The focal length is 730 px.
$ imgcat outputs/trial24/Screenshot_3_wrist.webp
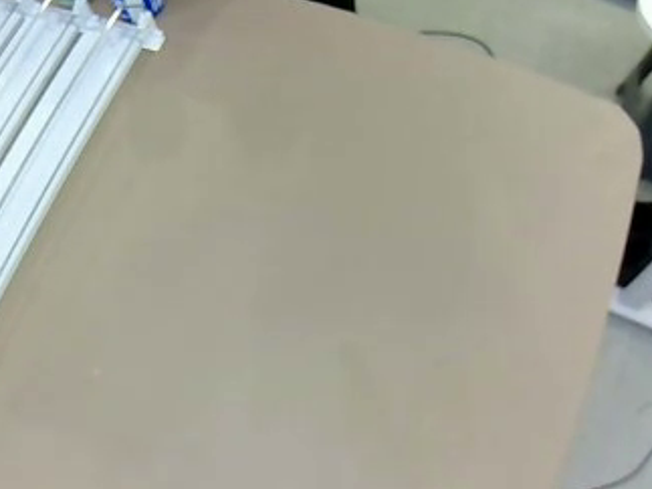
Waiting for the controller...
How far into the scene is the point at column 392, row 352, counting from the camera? The point at column 392, row 352 has a depth from the camera of 57.3 cm.
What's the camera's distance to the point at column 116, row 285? Along the camera's viewing axis, the point at column 116, row 285 is 59.5 cm out.
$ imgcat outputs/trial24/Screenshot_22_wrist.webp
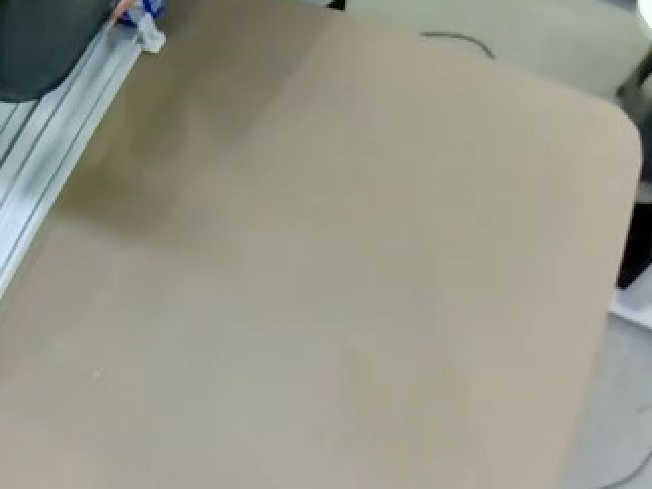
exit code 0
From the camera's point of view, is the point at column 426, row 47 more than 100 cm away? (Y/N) N
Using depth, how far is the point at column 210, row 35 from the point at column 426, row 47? The distance from the point at column 210, row 35 to the point at column 426, row 47 is 21.0 cm.
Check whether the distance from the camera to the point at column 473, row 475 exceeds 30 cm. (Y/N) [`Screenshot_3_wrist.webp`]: Y
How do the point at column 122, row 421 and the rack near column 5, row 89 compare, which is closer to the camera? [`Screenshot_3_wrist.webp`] In the depth comparison of the point at column 122, row 421 and the rack near column 5, row 89, the closer one is the point at column 122, row 421.
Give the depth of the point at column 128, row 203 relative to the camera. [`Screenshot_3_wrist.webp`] Judging by eye, the point at column 128, row 203 is 62.5 cm from the camera.
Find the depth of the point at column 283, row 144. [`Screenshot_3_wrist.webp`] From the lens, the point at column 283, row 144 is about 64.6 cm away.
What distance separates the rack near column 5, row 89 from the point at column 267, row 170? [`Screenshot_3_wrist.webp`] The straight-line distance between the rack near column 5, row 89 and the point at column 267, row 170 is 28.3 cm.
